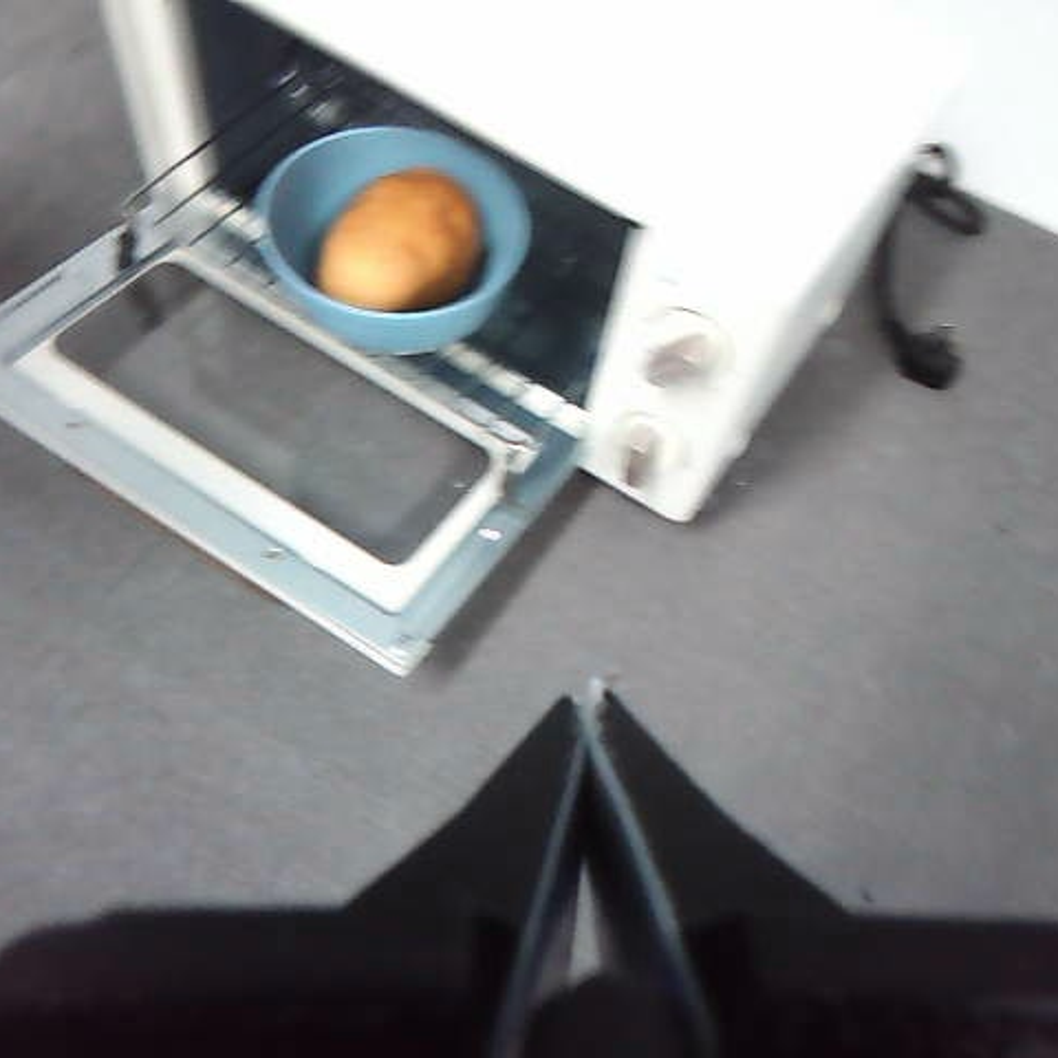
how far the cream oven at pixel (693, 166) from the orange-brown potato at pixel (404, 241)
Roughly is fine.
13 cm
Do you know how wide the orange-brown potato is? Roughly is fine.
8 cm
